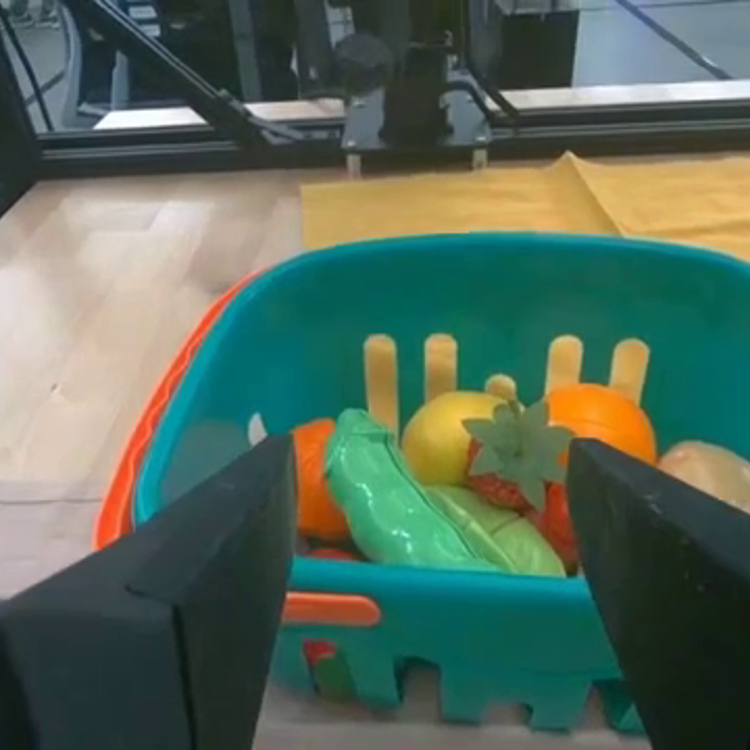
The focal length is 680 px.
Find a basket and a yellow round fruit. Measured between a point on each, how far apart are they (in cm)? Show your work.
Basket: pixel (746, 342), depth ≈ 25.4 cm
Yellow round fruit: pixel (436, 438), depth ≈ 26.9 cm
Gap across the image ≈ 12.1 cm
Depth gap = 26.9 − 25.4 = 1.5 cm
Distance = √(gap across the image² + depth gap²) = √(12.1² + 1.5²) = 12.2 cm
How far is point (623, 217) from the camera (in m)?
0.479
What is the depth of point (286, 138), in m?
0.580
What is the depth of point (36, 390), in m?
0.370
